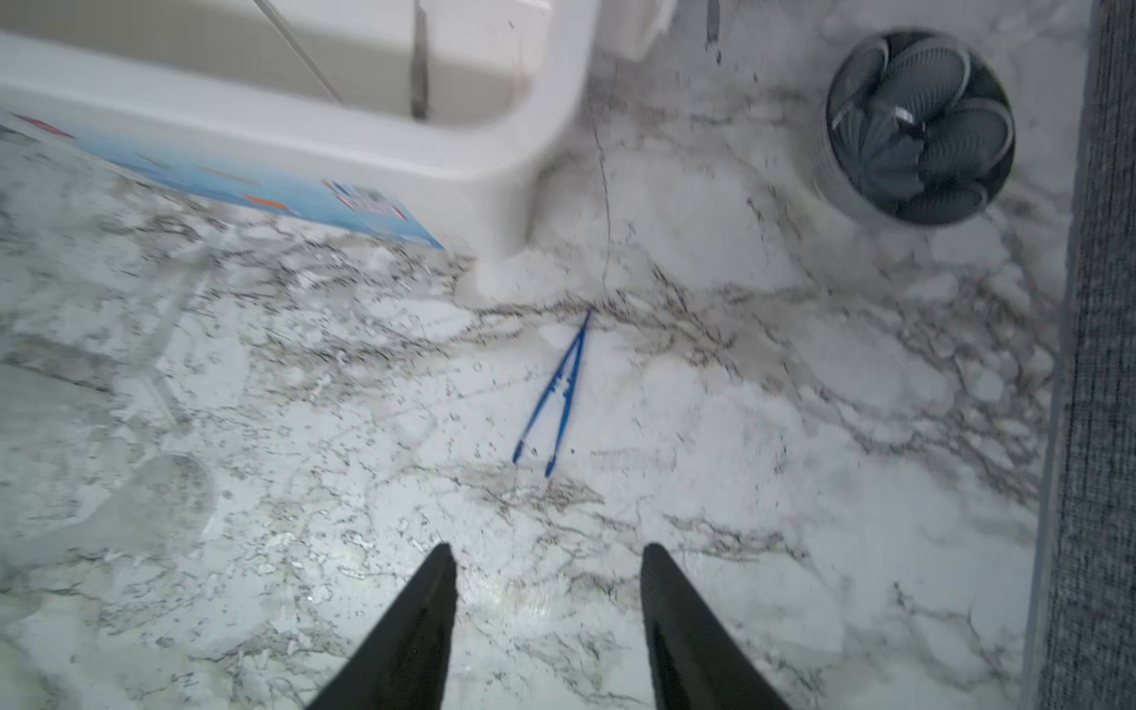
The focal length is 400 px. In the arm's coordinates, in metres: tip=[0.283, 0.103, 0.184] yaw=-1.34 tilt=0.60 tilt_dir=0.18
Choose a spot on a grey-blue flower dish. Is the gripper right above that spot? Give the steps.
Grey-blue flower dish: pixel (919, 122)
Going straight down, the gripper lands at: (538, 457)
Error right in the picture ≈ 0.255 m
Error up in the picture ≈ 0.209 m
Picture right, in the arm's axes = (cos(yaw), sin(yaw)) = (cos(-1.34), sin(-1.34)) = (0.229, -0.973)
Picture up, in the arm's axes = (-sin(yaw), cos(yaw)) = (0.973, 0.229)
Move = error right × picture right + error up × picture up = 0.255 × (0.229, -0.973) + 0.209 × (0.973, 0.229) = (0.262, -0.200) m
Target = tip + move = (0.283, 0.103) + (0.262, -0.200) = (0.545, -0.097) m
Distance to move = √(0.262² + (-0.200)²) = 0.330 m
Lined up (within 0.02 m)? 0.330 ≥ 0.02, so no
